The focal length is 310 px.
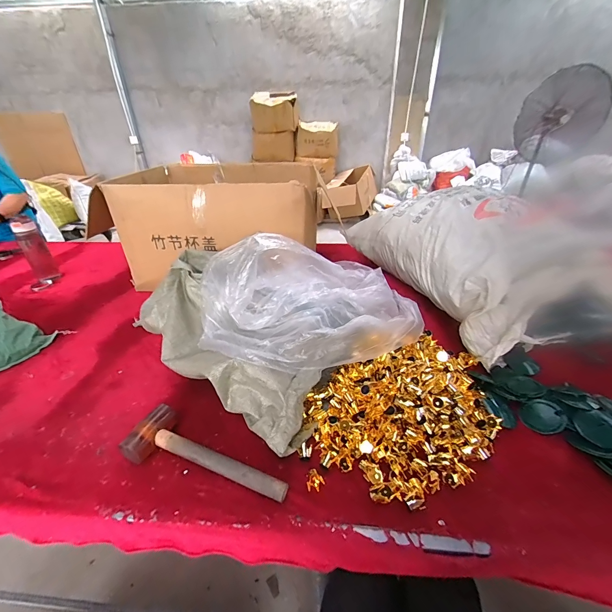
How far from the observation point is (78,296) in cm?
113.3

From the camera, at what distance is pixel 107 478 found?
548mm

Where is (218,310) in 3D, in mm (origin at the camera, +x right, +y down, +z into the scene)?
(-219, 11, 762)

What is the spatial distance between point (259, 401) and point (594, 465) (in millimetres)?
608

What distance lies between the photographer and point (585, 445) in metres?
0.568

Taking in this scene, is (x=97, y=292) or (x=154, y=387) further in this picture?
(x=97, y=292)

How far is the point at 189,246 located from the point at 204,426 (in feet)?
2.017

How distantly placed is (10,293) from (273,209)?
106.2cm

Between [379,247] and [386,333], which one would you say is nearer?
[386,333]

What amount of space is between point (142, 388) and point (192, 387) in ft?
0.402

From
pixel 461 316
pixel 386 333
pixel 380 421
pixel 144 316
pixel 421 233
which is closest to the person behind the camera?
pixel 380 421

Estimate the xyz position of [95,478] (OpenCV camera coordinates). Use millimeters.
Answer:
(-377, 309, 549)

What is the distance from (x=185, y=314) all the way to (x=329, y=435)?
0.498 m

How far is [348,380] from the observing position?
682 millimetres

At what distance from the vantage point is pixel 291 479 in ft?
1.747

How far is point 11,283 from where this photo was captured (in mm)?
1249

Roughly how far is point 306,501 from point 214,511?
14.7 cm

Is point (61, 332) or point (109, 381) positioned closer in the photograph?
point (109, 381)

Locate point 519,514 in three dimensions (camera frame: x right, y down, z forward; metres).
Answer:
(0.339, 0.330, 0.486)

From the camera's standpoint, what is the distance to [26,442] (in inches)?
24.25

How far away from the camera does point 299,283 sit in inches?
29.22

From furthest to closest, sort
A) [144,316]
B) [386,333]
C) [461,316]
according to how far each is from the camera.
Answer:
1. [144,316]
2. [461,316]
3. [386,333]

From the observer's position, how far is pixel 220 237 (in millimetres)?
1008
